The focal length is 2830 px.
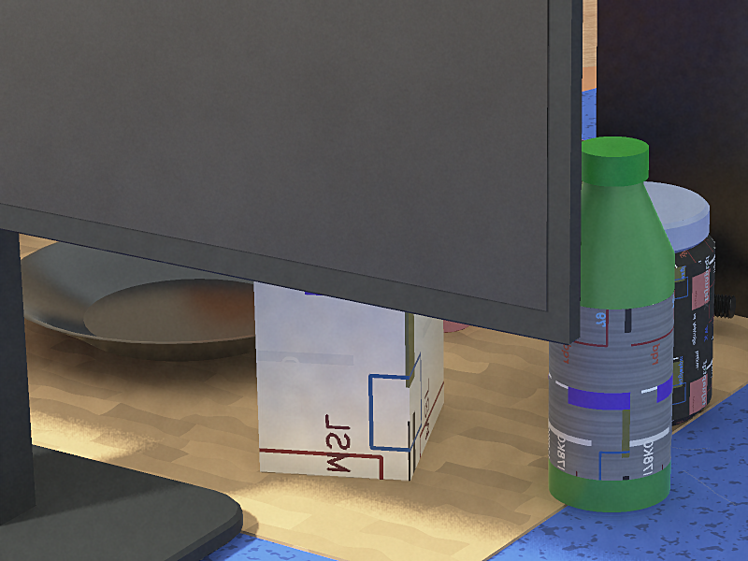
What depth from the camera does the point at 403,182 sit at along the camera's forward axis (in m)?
1.016

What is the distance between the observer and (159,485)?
1.233m

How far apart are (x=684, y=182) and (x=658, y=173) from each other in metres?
0.016

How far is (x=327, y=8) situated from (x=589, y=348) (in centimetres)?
25.1

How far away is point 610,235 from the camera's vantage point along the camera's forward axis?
1.187 meters

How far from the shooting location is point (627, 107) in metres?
1.457

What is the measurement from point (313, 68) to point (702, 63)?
440 mm

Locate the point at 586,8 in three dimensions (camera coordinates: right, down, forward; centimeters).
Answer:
(33.7, -43.1, 448.6)

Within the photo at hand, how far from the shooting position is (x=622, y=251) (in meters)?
1.187

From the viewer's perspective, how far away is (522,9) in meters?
0.968

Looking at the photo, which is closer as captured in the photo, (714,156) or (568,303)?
(568,303)

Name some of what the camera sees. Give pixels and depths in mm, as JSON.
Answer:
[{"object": "bottle", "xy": [615, 344], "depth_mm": 1196}]

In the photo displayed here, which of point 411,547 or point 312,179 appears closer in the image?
point 312,179

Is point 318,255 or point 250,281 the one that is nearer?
point 318,255

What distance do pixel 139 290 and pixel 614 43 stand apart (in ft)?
0.919

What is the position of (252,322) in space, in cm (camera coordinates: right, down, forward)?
(-6.2, 2.1, 144.0)

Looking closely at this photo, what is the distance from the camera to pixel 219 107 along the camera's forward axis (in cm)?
105.2

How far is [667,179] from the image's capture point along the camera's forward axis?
1.454 m
